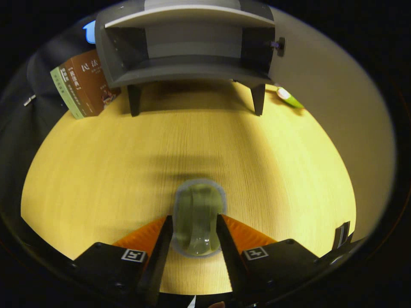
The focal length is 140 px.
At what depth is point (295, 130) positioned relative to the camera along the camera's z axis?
283mm

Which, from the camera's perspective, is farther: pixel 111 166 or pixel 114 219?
pixel 111 166

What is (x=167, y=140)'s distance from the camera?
24.9 cm

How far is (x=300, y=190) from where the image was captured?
18.7 cm

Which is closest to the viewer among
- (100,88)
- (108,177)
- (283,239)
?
(283,239)

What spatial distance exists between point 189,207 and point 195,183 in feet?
0.13

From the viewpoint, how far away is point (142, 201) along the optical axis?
17.2 centimetres

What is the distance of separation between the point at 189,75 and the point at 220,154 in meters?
0.17

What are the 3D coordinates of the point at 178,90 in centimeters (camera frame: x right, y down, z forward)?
(-7.8, -22.6, 38.7)

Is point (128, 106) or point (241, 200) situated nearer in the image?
point (241, 200)

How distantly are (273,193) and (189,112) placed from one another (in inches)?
9.94

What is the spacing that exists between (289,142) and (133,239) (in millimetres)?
311

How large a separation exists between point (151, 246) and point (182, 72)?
29.1 cm

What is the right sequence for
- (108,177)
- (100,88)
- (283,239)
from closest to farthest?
1. (283,239)
2. (108,177)
3. (100,88)

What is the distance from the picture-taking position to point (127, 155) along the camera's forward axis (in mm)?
224

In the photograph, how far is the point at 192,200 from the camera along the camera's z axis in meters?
0.16

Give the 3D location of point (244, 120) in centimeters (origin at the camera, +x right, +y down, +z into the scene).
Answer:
(8.7, -8.3, 29.1)

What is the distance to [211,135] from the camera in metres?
0.26

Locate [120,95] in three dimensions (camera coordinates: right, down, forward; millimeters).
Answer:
(-293, -243, 389)

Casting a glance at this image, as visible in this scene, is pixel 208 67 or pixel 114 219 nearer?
pixel 114 219

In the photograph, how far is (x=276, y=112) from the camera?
0.33m

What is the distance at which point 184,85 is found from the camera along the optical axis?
0.42 metres

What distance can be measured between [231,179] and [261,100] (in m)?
0.22
